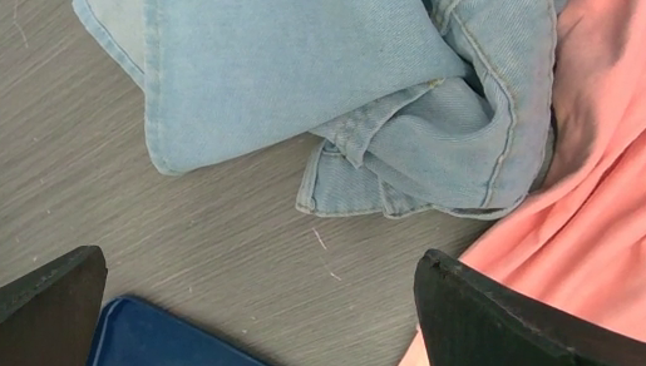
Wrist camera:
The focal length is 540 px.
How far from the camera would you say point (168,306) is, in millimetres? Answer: 392 millimetres
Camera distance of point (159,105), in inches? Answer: 13.7 inches
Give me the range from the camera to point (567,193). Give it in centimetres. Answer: 29.2 centimetres
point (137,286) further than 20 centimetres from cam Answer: yes
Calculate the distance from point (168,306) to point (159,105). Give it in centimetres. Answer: 14.9 centimetres
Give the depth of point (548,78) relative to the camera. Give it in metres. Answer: 0.254 metres
